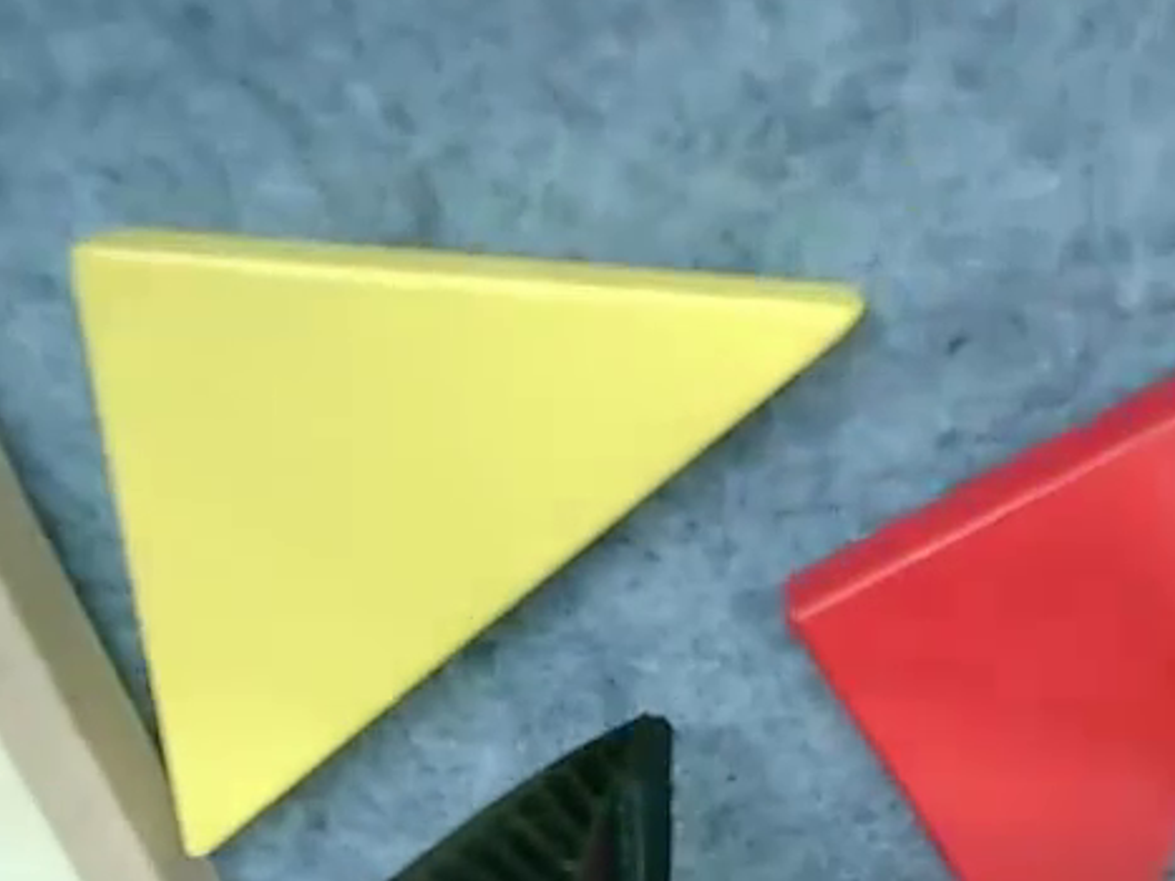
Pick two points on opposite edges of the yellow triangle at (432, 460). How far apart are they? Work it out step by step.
Real span ~ 4.1 cm
Edge pixels: (251, 239), (533, 584)
Span in pixels = sqrt((533 - 251)**2 + (584 - 239)**2) = 446 px
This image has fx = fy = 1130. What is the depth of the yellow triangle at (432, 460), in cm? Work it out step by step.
Depth = focal length * real span / span in pixels = 1130 * 4.1 / 446 = 10.4 cm
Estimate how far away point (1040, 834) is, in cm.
12.2
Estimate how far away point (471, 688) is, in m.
0.128
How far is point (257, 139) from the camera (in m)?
0.105
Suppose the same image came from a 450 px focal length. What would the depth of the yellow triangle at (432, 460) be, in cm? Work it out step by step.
Depth = focal length * real span / span in pixels = 450 * 4.1 / 446 = 4.1 cm
